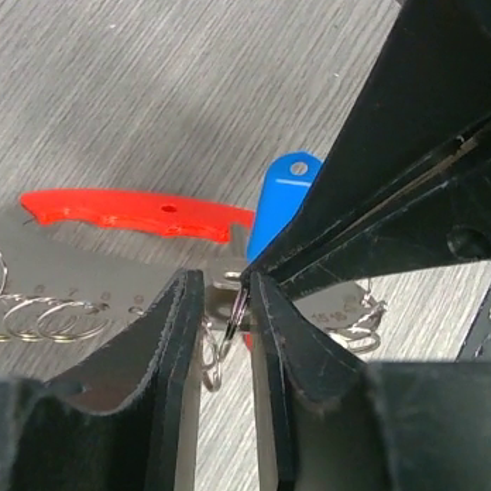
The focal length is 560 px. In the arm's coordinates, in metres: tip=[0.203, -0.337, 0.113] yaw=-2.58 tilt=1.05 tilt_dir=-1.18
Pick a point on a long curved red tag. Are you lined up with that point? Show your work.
Long curved red tag: pixel (137, 210)
Going straight down, the gripper lands at: (162, 285)
Offset right in the image ≈ -0.013 m
Offset up in the image ≈ 0.030 m
Image right, in the arm's axes = (cos(yaw), sin(yaw)) = (cos(-2.58), sin(-2.58)) = (-0.846, -0.533)
Image up, in the arm's axes = (-sin(yaw), cos(yaw)) = (0.533, -0.846)
Move = offset right · image right + offset up · image up = -0.013 · (-0.846, -0.533) + 0.030 · (0.533, -0.846) = (0.027, -0.018) m
Target = tip + move = (0.203, -0.337) + (0.027, -0.018) = (0.230, -0.355) m
Length of the move = √(0.027² + (-0.018)²) = 0.032 m
Lined up (within 0.02 m)? 0.032 ≥ 0.02, so no
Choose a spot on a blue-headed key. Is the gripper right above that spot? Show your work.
Blue-headed key: pixel (281, 199)
Going straight down, the gripper lands at: (162, 285)
Offset right in the image ≈ 0.019 m
Offset up in the image ≈ 0.024 m
Image right, in the arm's axes = (cos(yaw), sin(yaw)) = (cos(-2.58), sin(-2.58)) = (-0.846, -0.533)
Image up, in the arm's axes = (-sin(yaw), cos(yaw)) = (0.533, -0.846)
Move = offset right · image right + offset up · image up = 0.019 · (-0.846, -0.533) + 0.024 · (0.533, -0.846) = (-0.003, -0.030) m
Target = tip + move = (0.203, -0.337) + (-0.003, -0.030) = (0.200, -0.367) m
Length of the move = √((-0.003)² + (-0.030)²) = 0.030 m
Lined up (within 0.02 m)? 0.030 ≥ 0.02, so no
